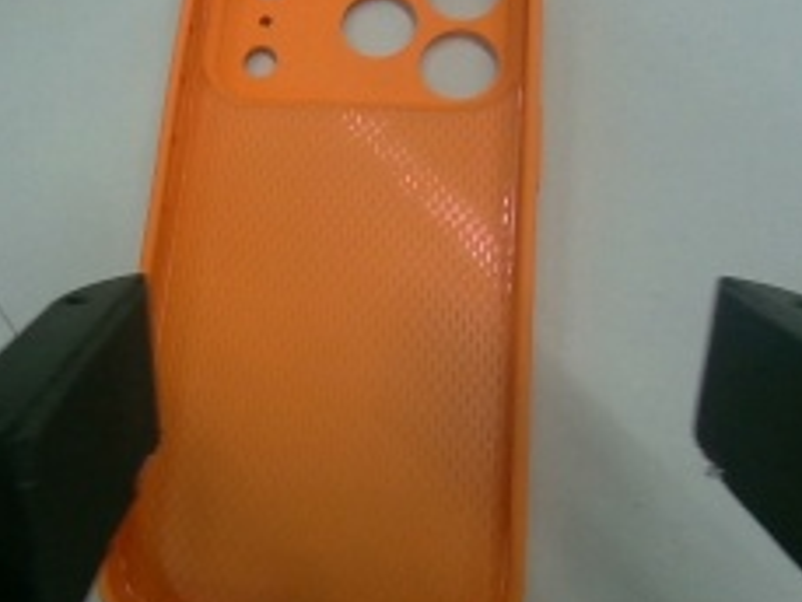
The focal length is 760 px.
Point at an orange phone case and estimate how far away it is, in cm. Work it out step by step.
Position in the image: (320, 540)
Edge pixels: (146, 247), (532, 292)
Span in the image = √((532 - 146)² + (292 - 247)²) = 389 px
Physical span ≈ 7.6 cm
Depth = focal length · physical span / span in the image = 760 · 7.6 / 389 = 14.8 cm
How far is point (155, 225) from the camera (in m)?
0.15
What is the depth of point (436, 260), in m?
0.15
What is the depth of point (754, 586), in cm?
13.1
